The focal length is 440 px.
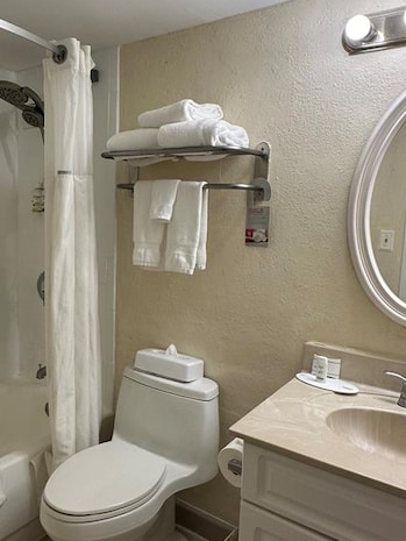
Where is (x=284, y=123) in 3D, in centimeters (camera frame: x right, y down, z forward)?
(28, -53, 162)

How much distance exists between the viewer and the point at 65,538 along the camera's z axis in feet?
4.50

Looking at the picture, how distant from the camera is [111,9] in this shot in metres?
1.58

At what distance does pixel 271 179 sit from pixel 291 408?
2.63ft

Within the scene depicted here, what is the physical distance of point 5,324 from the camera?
2.41 metres

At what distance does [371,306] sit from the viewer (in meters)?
1.53

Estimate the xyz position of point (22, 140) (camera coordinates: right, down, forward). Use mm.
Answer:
(-1008, -729, 2343)

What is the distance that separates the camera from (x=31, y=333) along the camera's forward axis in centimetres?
244

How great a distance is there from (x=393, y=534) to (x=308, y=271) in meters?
0.81

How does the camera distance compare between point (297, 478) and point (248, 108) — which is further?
point (248, 108)

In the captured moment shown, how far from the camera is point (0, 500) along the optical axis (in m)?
1.65

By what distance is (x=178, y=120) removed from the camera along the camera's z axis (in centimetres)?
154

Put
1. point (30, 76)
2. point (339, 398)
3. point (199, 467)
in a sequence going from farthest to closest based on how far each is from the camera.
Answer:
1. point (30, 76)
2. point (199, 467)
3. point (339, 398)

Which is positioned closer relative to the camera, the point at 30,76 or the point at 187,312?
the point at 187,312

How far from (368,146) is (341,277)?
1.42ft

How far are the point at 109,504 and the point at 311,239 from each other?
1.11 meters

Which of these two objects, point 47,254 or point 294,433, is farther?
point 47,254

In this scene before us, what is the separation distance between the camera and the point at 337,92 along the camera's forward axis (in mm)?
1518

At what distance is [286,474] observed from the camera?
1.16 metres

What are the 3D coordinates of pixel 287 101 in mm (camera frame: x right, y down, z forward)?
(291, -599, 1601)

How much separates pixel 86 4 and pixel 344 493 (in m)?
1.71

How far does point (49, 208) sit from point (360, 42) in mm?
1232

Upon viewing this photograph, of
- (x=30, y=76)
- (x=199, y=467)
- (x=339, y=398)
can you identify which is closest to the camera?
(x=339, y=398)
